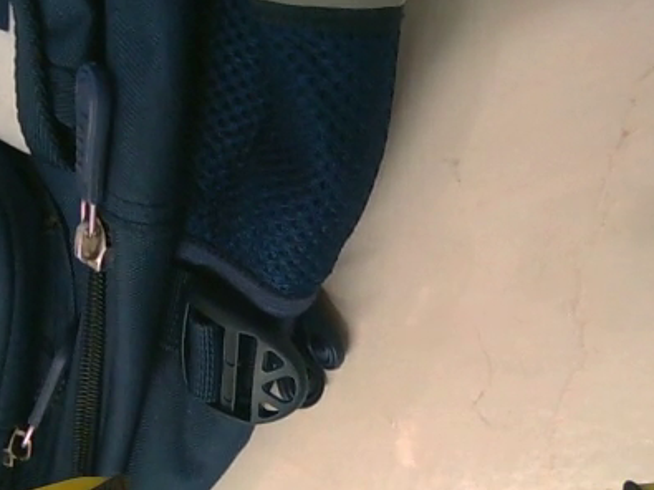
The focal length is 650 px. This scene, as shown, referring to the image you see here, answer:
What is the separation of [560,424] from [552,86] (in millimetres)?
77

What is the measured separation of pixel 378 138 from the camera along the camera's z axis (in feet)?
0.426

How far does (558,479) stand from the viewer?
15.0 centimetres

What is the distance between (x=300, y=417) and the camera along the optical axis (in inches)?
7.64

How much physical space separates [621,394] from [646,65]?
6.9 centimetres

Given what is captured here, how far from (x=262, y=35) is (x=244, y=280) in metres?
0.052

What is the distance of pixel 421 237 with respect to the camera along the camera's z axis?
16.0 cm

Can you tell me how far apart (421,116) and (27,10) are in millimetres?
87

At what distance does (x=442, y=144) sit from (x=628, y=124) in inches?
1.61

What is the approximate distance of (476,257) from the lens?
152 mm

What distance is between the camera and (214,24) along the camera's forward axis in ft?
0.424

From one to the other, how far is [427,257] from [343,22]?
6.5 centimetres

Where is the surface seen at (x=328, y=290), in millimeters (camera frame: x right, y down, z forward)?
(1, 13, 179)

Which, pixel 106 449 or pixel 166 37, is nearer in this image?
pixel 166 37

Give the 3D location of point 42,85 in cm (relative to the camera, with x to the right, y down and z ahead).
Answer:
(-6.2, -3.5, 14.7)

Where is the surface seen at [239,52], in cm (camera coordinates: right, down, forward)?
(-1.7, -3.7, 12.9)

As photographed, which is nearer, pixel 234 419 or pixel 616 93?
pixel 616 93

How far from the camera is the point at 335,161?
12.7cm

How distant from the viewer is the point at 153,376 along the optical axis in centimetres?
16.6

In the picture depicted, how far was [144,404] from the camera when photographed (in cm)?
17.0
